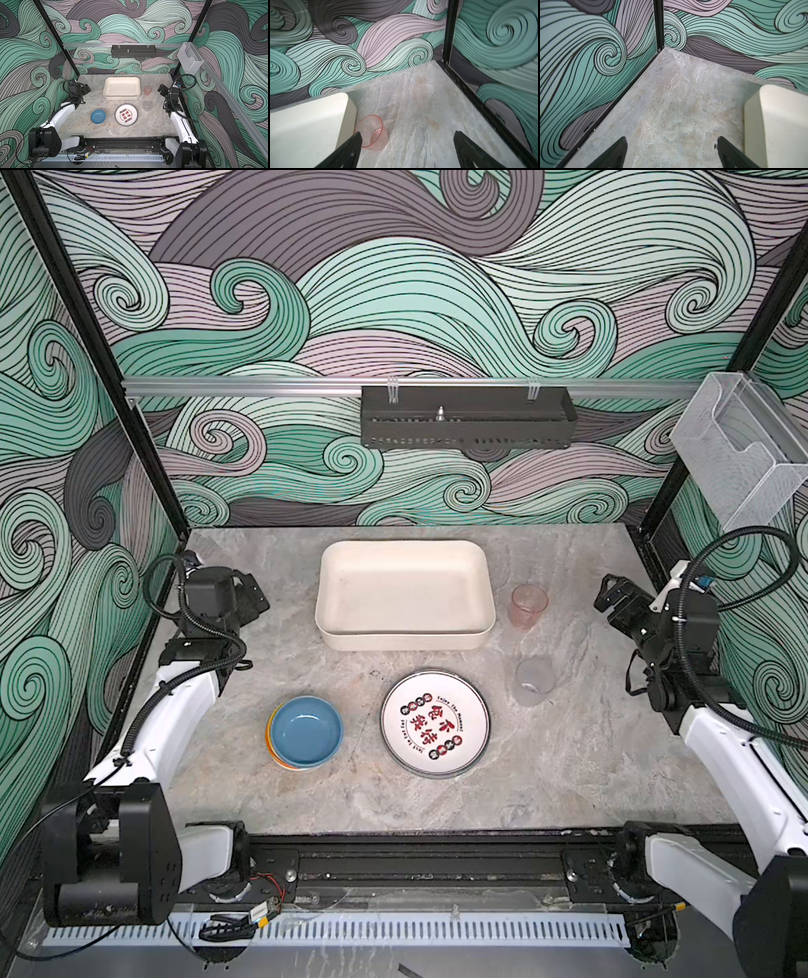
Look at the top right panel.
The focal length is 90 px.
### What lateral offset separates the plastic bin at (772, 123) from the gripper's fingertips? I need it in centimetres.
Right by 28.3 centimetres

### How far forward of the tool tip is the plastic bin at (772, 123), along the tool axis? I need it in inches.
5.0 inches

